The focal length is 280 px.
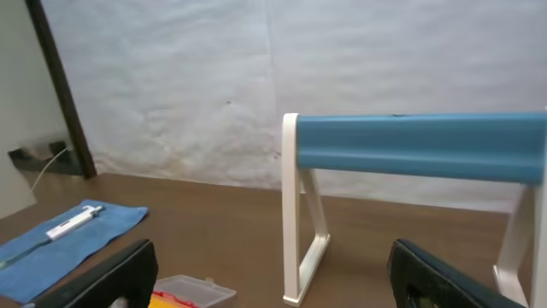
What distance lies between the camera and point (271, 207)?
702 millimetres

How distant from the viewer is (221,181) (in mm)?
863

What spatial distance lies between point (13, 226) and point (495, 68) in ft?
4.046

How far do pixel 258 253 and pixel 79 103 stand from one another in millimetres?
933

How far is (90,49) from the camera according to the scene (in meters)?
0.915

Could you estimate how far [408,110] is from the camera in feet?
1.891

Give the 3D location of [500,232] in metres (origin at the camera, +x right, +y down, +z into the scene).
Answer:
(0.418, 0.140, 0.507)

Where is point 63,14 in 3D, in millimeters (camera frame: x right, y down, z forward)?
(-685, -466, 913)

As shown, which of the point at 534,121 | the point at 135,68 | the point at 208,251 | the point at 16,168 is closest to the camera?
the point at 534,121

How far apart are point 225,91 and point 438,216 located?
58.3 centimetres

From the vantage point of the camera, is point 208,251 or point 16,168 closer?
point 208,251

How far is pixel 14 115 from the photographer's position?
60.09 inches

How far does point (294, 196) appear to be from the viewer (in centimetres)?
40.0

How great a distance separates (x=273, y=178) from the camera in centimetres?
77.3

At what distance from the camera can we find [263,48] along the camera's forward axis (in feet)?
2.189

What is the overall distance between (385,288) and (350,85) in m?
0.402

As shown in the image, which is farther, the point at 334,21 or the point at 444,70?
the point at 334,21

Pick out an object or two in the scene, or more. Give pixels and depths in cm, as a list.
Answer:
- pipette (73,223): 72.7 cm
- blue-barred stand (420,147): 31.6 cm
- tip box (185,293): 47.6 cm
- tabletop (231,224): 65.9 cm
- blue cloth (108,230): 70.0 cm
